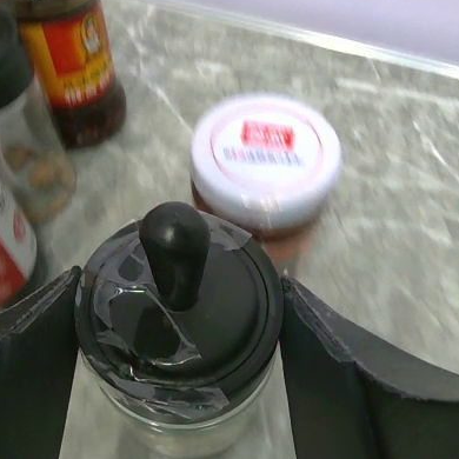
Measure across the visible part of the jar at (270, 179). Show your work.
Real size ~ 5.8 cm
Edge pixels: (192, 145), (325, 203)
Size in pixels = sqrt((325 - 192)**2 + (203 - 145)**2) = 145 px
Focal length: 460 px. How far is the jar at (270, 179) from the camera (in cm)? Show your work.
Distance = focal length * real size / size in pixels = 460 * 5.8 / 145 = 18.4 cm
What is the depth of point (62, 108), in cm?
28.0
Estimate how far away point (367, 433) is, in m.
0.07
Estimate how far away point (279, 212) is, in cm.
17.5
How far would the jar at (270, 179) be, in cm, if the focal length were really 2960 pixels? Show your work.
Distance = focal length * real size / size in pixels = 2960 * 5.8 / 145 = 118.4 cm
